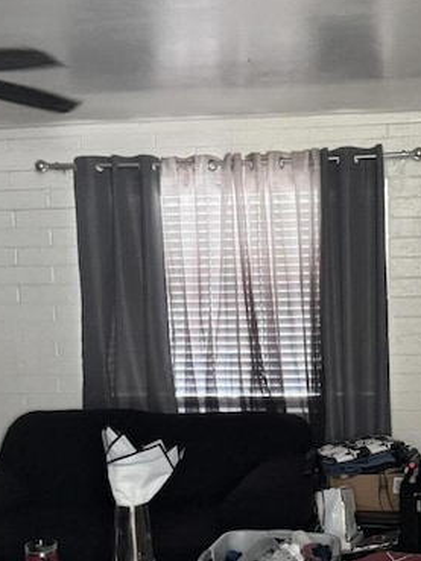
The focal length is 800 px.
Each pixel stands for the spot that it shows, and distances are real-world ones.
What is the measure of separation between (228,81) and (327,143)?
80cm

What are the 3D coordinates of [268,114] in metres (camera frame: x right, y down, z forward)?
(0.30, -0.82, 4.20)

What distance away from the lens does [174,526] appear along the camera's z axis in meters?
3.28

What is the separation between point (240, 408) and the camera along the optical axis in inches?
162

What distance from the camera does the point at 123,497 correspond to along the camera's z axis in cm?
248

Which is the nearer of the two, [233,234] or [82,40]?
[82,40]

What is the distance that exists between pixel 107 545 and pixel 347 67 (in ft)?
7.07

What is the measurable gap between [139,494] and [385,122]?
2.43m

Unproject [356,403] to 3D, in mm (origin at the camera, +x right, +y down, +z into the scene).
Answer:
(738, 621, 3974)

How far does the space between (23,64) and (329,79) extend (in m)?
1.50

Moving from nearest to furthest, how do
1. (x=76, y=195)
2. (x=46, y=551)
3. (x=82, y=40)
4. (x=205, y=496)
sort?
(x=46, y=551) < (x=82, y=40) < (x=205, y=496) < (x=76, y=195)

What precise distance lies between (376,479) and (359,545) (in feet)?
1.14

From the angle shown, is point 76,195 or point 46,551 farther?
point 76,195

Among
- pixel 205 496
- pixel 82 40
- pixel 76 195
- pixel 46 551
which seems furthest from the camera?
pixel 76 195

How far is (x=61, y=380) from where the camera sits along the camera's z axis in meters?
4.46

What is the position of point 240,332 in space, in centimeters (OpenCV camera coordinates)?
(16, 27, 414)

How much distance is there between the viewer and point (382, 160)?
399 cm

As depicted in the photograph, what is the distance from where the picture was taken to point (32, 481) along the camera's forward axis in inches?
158

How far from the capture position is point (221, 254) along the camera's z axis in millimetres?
4163

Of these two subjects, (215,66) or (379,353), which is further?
(379,353)

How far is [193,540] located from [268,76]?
6.32 feet

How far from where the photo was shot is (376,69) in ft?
10.9

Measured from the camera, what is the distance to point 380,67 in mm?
3285
